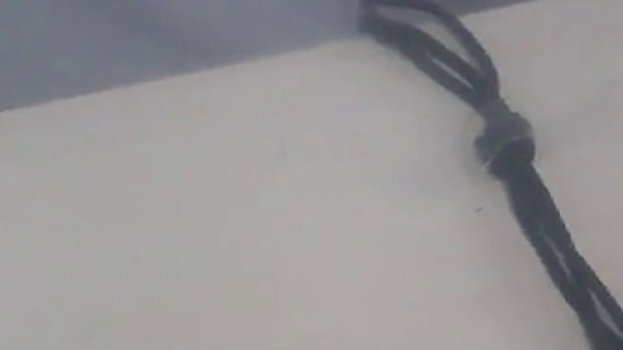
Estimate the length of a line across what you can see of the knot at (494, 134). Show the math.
Actual size ≈ 3.0 cm
Edge pixels: (475, 141), (528, 124)
Apparent size = √((528 − 475)² + (141 − 124)²) = 56 px
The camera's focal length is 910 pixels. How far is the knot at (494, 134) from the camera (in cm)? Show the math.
Distance = focal length × actual size ÷ apparent size = 910 × 3.0 ÷ 56 = 48.8 cm
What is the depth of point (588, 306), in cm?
44.8
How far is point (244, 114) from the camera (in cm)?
56.1
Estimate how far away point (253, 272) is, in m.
0.483
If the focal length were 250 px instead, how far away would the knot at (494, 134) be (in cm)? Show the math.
Distance = focal length × actual size ÷ apparent size = 250 × 3.0 ÷ 56 = 13.4 cm
